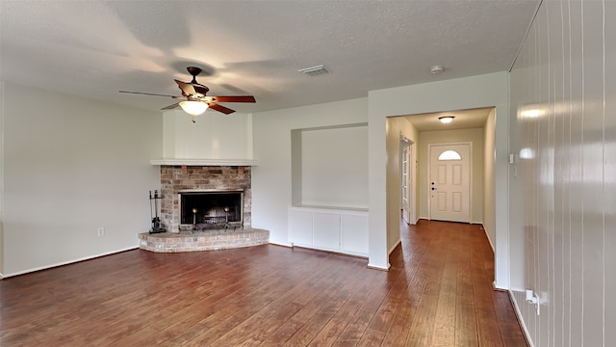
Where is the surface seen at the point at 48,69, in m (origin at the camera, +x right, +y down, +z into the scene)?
(-2.89, -1.15, 3.09)

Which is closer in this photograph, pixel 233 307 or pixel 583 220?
pixel 583 220

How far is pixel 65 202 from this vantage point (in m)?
4.09

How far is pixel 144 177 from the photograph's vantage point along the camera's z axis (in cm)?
506

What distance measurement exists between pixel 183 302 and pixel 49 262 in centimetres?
257

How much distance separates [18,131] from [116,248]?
7.11ft

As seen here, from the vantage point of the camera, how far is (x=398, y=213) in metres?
5.16

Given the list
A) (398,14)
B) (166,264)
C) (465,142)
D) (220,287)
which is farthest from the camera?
(465,142)

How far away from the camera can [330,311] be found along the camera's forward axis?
270 cm

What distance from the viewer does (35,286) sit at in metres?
3.29

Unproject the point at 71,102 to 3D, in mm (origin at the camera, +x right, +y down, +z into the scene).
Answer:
(-3511, -1051, 4117)

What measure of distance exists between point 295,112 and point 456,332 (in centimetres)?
388

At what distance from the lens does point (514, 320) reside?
8.30ft

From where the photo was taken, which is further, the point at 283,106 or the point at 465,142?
the point at 465,142

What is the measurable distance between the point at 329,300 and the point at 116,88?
3842 mm

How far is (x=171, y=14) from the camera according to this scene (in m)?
2.03

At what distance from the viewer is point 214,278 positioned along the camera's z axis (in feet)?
11.6

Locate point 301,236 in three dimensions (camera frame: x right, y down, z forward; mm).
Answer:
(-112, 1131, 4973)

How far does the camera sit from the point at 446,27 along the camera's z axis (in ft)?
7.32

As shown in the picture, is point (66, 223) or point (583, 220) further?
point (66, 223)

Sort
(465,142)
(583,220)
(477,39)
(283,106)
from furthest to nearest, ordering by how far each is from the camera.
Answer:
(465,142) → (283,106) → (477,39) → (583,220)

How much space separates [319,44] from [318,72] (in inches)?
27.2

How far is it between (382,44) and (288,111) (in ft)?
9.01
